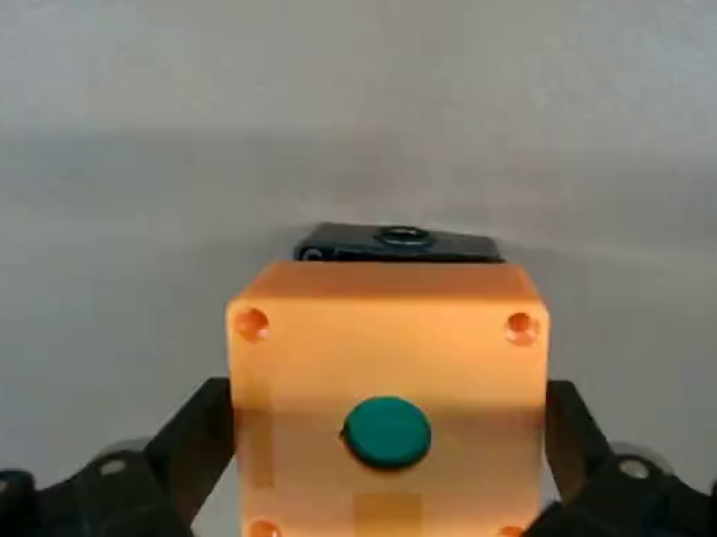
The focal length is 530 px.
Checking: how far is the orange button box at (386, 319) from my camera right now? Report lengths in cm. 12.6
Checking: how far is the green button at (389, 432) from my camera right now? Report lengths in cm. 12.9
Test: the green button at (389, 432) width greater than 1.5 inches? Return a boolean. false
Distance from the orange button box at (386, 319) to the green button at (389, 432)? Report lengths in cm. 2.9
